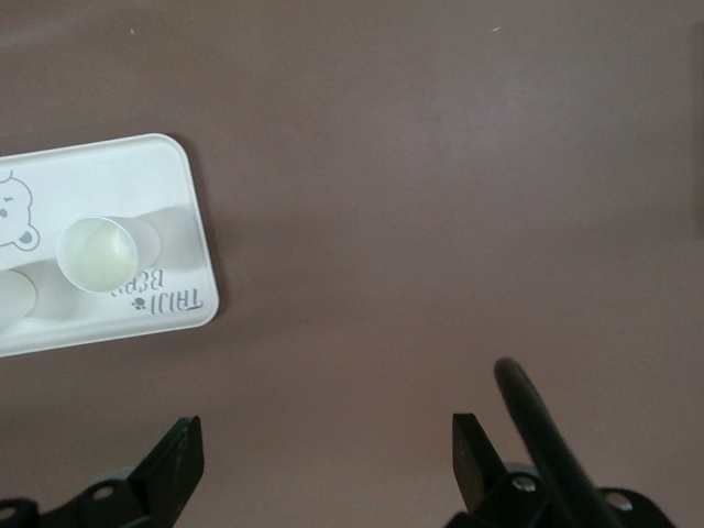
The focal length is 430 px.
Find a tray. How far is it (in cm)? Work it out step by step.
Position in the image: (143, 165)
Opposite edges: (81, 145), (111, 339)
Size in pixels = √((111 − 81)² + (339 − 145)²) = 196 px
Actual size ≈ 22.5 cm
Distance = focal length × actual size ÷ size in pixels = 430 × 22.5 ÷ 196 = 49.4 cm
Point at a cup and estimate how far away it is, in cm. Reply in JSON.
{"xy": [99, 251], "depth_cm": 46.4}
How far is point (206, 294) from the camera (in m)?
0.500
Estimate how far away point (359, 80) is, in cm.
45.8
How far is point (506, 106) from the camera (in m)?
0.466
